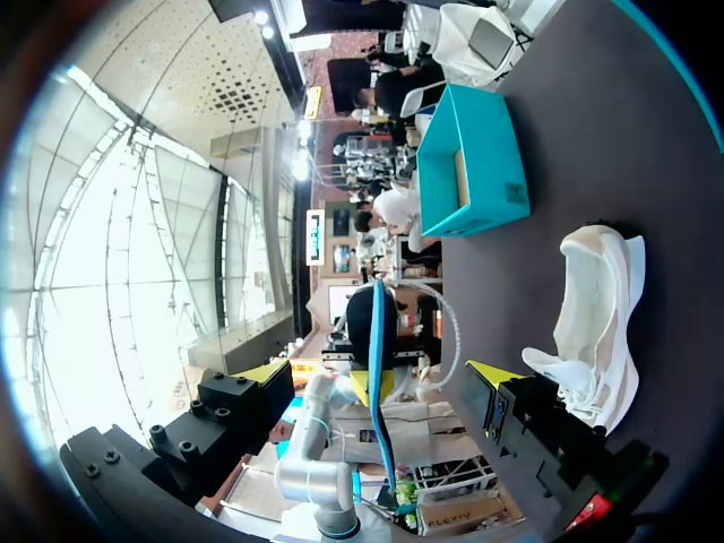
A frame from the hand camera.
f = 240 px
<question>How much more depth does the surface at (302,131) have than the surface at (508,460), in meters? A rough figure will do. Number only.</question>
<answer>5.1</answer>
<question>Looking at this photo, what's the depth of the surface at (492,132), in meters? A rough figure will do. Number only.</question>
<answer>0.4</answer>
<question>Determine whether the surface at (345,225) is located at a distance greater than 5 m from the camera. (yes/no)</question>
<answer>yes</answer>
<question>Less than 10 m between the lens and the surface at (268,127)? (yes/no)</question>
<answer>yes</answer>
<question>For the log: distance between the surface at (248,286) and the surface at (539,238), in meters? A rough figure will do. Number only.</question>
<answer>6.8</answer>
